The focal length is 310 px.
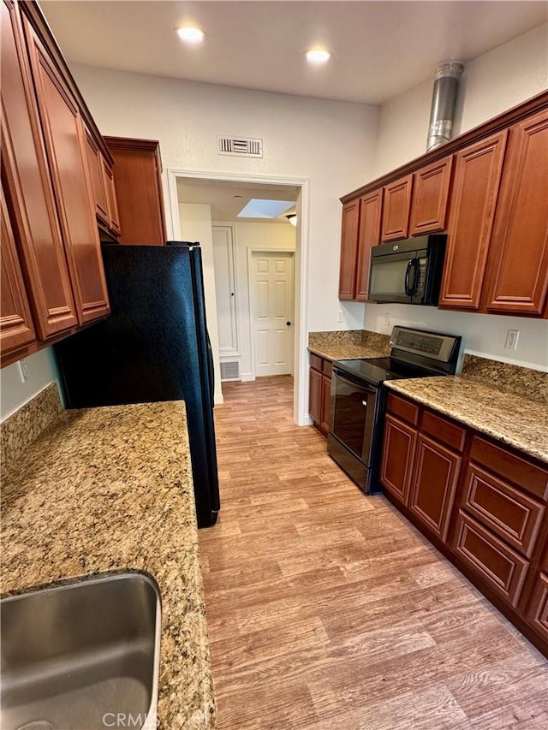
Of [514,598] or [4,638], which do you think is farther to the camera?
[514,598]

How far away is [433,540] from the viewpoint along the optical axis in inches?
77.4

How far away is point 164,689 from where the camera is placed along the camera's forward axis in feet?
1.73

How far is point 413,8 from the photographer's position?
68.0 inches

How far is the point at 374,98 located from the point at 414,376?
8.25 ft

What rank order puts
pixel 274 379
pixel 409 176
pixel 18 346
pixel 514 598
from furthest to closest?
pixel 274 379 → pixel 409 176 → pixel 514 598 → pixel 18 346

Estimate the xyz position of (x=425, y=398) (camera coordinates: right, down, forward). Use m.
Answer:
(0.89, 0.20, 1.82)

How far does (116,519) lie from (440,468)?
5.49ft

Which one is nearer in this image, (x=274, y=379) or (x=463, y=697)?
(x=463, y=697)

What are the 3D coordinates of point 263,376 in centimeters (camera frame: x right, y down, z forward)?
(-19, 20, 551)

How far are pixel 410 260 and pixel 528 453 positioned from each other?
4.75 ft

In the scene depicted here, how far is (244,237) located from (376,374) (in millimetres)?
3455

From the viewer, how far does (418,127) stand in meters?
2.56

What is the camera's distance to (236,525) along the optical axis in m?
2.15

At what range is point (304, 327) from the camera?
332cm

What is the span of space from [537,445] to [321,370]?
1975mm

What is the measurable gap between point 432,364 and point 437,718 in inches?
75.4

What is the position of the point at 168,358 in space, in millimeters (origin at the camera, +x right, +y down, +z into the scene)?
(-608, -39, 1788)

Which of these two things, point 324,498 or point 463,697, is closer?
point 463,697

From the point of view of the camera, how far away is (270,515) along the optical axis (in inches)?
88.0

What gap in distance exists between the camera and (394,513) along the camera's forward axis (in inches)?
89.0

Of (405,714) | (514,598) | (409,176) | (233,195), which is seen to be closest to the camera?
(405,714)

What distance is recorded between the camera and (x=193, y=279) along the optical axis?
5.77 feet
